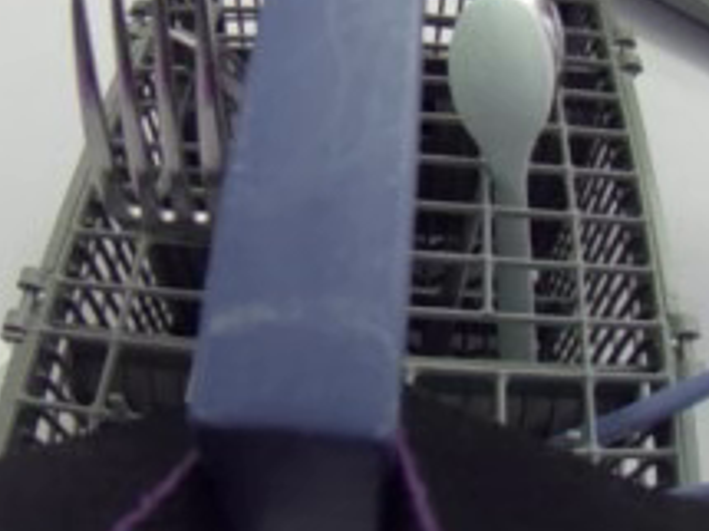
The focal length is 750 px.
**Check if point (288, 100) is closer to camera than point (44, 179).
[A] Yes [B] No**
[A] Yes

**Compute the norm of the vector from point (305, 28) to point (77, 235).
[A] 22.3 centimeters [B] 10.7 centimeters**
[B] 10.7 centimeters

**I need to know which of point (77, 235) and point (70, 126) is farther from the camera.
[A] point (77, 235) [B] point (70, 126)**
[B] point (70, 126)

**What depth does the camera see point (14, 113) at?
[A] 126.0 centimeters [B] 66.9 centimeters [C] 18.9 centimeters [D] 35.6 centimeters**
[D] 35.6 centimeters

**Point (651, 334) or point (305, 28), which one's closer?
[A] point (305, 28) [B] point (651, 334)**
[A] point (305, 28)

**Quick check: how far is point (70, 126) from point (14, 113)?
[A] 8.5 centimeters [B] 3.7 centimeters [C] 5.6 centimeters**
[B] 3.7 centimeters

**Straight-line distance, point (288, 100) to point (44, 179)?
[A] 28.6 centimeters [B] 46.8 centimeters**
[A] 28.6 centimeters

